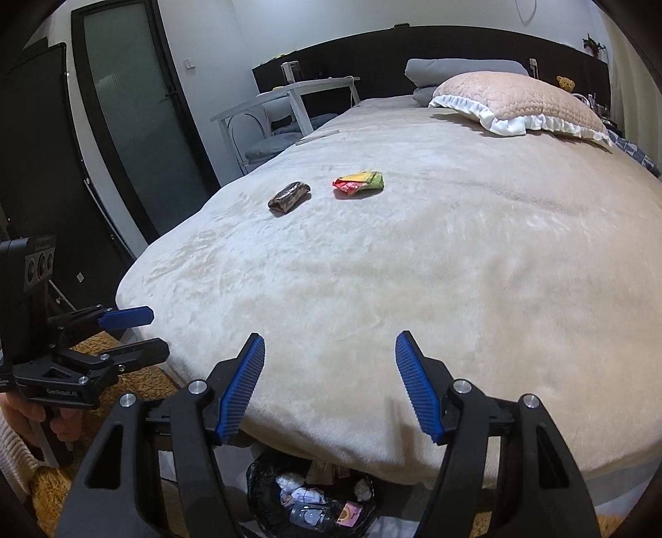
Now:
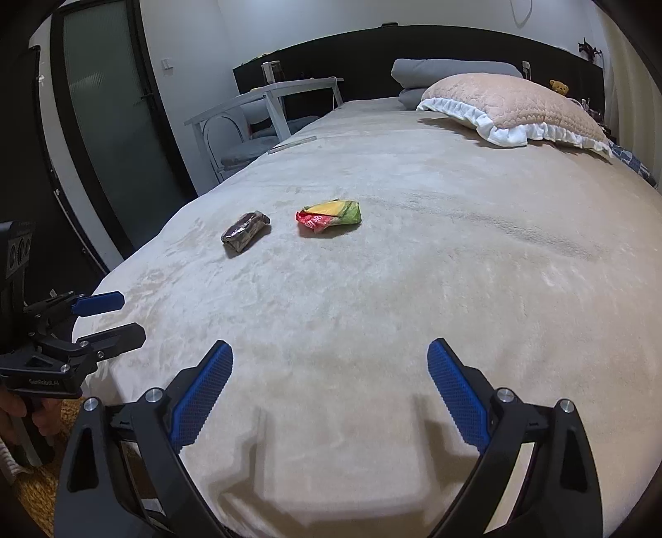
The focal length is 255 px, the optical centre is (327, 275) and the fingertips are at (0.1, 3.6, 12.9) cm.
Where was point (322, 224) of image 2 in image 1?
[354, 188]
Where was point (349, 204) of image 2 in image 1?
[374, 174]
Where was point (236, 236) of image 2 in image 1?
[284, 199]
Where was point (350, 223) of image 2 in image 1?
[375, 188]
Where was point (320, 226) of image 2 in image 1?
[352, 189]
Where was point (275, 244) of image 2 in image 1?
[316, 205]
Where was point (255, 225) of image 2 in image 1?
[299, 191]
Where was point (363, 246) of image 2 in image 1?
[386, 203]
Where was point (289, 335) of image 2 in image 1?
[335, 256]
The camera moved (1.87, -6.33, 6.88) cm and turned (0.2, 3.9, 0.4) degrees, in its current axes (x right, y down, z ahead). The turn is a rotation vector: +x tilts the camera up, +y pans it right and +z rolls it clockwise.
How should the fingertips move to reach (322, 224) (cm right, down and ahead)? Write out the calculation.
In image 1: (354, 188)
Lens distortion: too large to triangulate
Estimated depth ≈ 26.3 cm
Right of the camera = (x − centre x) × depth ÷ focal length = (322 − 327) × 26.3 ÷ 255 = -0.5 cm
Down from the camera = (y − centre y) × depth ÷ focal length = (224 − 275) × 26.3 ÷ 255 = -5.3 cm
Offset = (right, down, depth) − fingertips = (-0.5, -5.3, 26.3) − (0.1, 3.6, 12.9) = (-0.6, -8.9, 13.4) cm
Between the fingers? no
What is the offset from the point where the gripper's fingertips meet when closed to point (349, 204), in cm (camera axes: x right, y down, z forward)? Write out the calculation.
In image 1: (374, 174)
Lens distortion: too large to triangulate
Estimated depth ≈ 26.4 cm
Right of the camera ≈ 2.4 cm
Down from the camera ≈ -7.5 cm
Offset = (right, down, depth) − fingertips = (2.4, -7.5, 26.4) − (0.1, 3.6, 12.9) = (2.3, -11.1, 13.5) cm
Between the fingers? no
